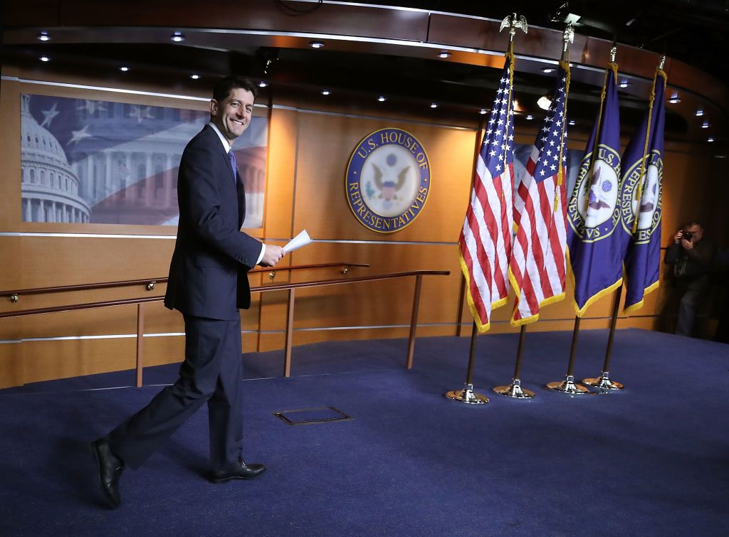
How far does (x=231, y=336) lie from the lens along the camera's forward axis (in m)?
2.62

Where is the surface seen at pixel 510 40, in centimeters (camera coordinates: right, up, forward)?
(92, 144, 396)

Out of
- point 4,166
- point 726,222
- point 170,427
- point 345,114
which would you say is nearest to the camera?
point 170,427

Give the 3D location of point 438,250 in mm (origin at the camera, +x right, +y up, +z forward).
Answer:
(778, 188, 6629)

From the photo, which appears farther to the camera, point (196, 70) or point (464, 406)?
point (196, 70)

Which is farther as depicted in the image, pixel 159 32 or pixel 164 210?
pixel 164 210

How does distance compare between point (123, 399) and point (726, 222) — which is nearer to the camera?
point (123, 399)

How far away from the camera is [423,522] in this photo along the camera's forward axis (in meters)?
2.60

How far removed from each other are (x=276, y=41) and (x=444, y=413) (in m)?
2.64

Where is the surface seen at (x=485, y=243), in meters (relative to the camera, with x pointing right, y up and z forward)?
(0.79, 0.16, 4.07)

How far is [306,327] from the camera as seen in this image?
6152mm

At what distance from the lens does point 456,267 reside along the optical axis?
6785mm

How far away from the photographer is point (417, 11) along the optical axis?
4.00 metres

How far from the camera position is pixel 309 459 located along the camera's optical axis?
10.3 feet

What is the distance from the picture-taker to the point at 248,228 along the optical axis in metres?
5.70

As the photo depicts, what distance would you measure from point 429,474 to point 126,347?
338cm

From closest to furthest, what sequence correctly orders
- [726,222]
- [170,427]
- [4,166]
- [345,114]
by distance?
[170,427] → [4,166] → [345,114] → [726,222]

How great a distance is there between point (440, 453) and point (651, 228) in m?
2.51

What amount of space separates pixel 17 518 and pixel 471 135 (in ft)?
17.7

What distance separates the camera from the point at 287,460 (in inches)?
122

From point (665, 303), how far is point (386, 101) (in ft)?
15.6

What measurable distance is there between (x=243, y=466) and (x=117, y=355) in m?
3.06

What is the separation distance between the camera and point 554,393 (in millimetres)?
4598
